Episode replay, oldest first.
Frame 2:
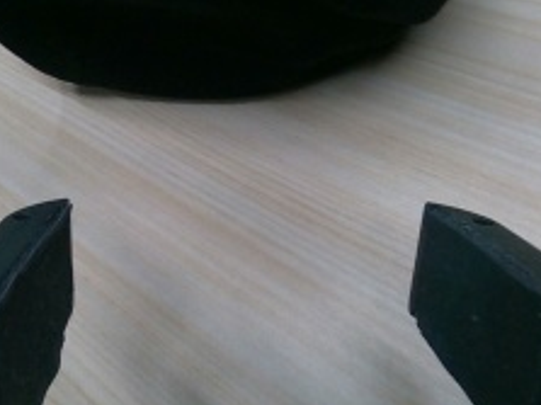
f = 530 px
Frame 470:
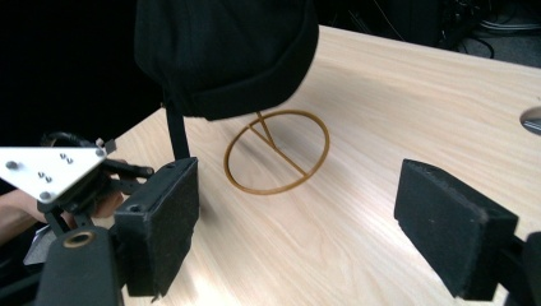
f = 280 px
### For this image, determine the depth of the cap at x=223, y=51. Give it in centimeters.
21.0

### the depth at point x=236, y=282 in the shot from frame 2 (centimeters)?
13.3

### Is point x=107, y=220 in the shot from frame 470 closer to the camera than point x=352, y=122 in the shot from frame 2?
no

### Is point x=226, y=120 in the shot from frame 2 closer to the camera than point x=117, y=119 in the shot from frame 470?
yes

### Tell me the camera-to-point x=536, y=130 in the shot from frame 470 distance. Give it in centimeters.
30.6

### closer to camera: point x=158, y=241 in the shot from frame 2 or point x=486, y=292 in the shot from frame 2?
point x=486, y=292 in the shot from frame 2

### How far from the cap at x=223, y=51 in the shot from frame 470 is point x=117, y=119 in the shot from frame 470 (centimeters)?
109.5

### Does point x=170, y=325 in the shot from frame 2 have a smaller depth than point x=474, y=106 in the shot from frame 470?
yes

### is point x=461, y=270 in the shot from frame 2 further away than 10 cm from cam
no

